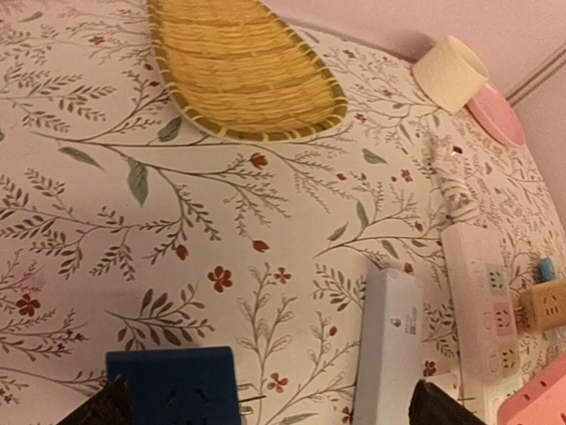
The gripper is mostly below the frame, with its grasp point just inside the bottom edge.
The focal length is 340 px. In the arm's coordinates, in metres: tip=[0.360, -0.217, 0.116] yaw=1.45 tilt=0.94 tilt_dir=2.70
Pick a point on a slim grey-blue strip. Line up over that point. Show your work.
Slim grey-blue strip: at (388, 378)
Where the gripper would land: (223, 396)
Gap right in the image ≈ 0.122 m
Gap up in the image ≈ 0.005 m
Image right, in the arm's axes = (cos(yaw), sin(yaw)) = (cos(1.45), sin(1.45)) = (0.121, 0.993)
Image up, in the arm's axes = (-sin(yaw), cos(yaw)) = (-0.993, 0.121)
Move = gap right * image right + gap up * image up = 0.122 * (0.121, 0.993) + 0.005 * (-0.993, 0.121) = (0.010, 0.122) m
Target = tip + move = (0.360, -0.217) + (0.010, 0.122) = (0.370, -0.095) m
Length of the move = sqrt(0.010^2 + 0.122^2) = 0.122 m
Lined up already (within 0.02 m)? 0.122 >= 0.02, so no
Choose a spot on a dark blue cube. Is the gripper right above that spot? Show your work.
Dark blue cube: at (178, 408)
Where the gripper would land: (223, 396)
Gap right in the image ≈ -0.020 m
Gap up in the image ≈ -0.007 m
Image right, in the arm's axes = (cos(yaw), sin(yaw)) = (cos(1.45), sin(1.45)) = (0.121, 0.993)
Image up, in the arm's axes = (-sin(yaw), cos(yaw)) = (-0.993, 0.121)
Move = gap right * image right + gap up * image up = -0.020 * (0.121, 0.993) + (-0.007) * (-0.993, 0.121) = (0.005, -0.021) m
Target = tip + move = (0.360, -0.217) + (0.005, -0.021) = (0.365, -0.238) m
Length of the move = sqrt(0.005^2 + (-0.021)^2) = 0.022 m
Lined up (within 0.02 m)? 0.022 >= 0.02, so no
